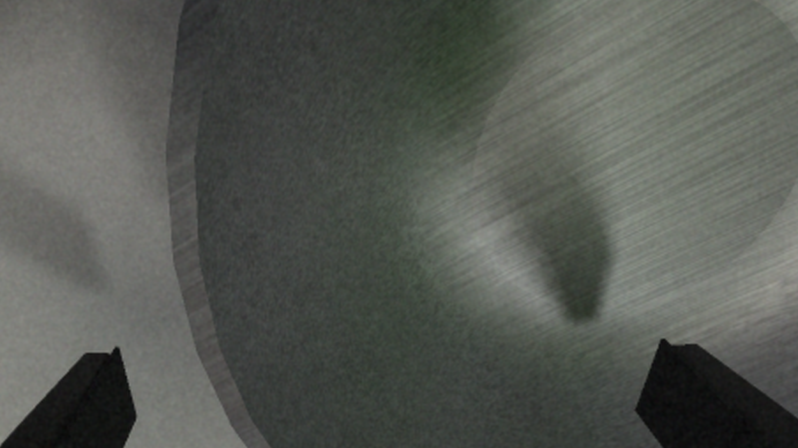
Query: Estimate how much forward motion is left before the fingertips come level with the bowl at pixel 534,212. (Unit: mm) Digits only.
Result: 19
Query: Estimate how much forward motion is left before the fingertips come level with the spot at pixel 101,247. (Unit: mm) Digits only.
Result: 27
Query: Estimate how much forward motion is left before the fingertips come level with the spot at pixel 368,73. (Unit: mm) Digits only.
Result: 10
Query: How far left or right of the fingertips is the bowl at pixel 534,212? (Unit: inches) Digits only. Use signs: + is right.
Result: +1.1
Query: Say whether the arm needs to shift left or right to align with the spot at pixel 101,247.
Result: left
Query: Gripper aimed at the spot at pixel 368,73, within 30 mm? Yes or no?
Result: no
